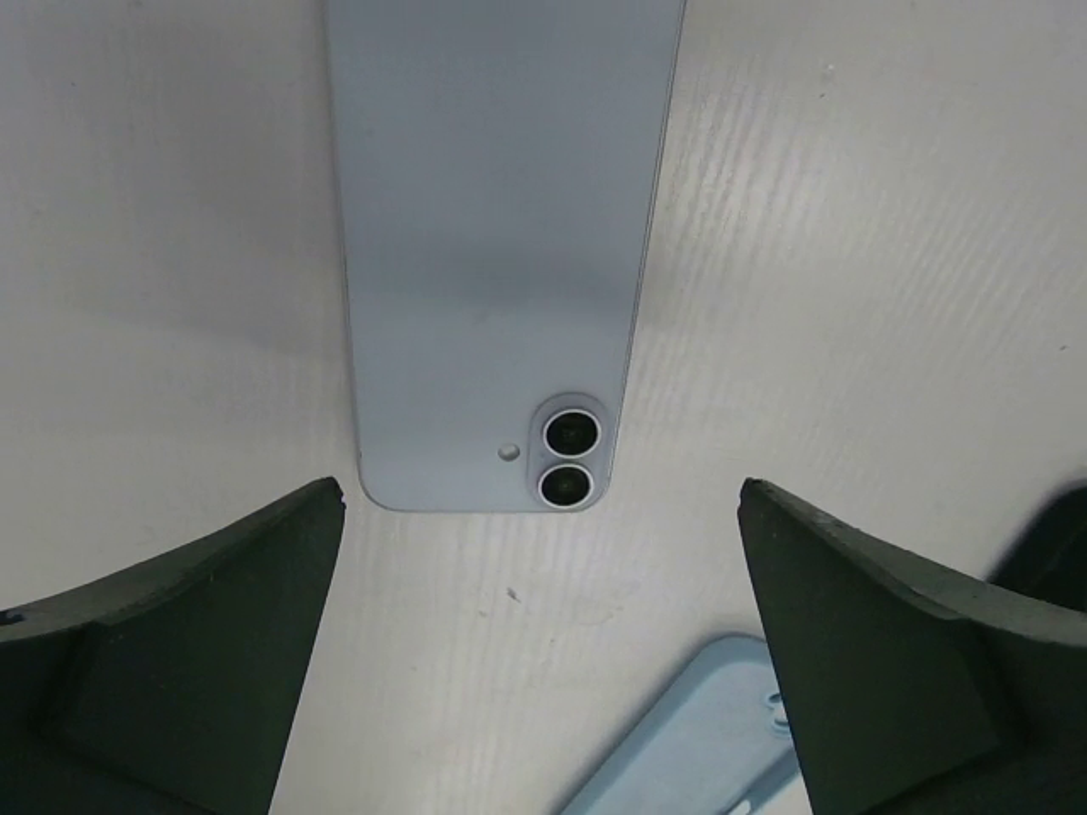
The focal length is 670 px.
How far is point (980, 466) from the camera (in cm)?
21.0
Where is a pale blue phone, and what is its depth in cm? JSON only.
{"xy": [493, 255], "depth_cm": 15.8}
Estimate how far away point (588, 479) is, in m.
0.192
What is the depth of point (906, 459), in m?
0.206
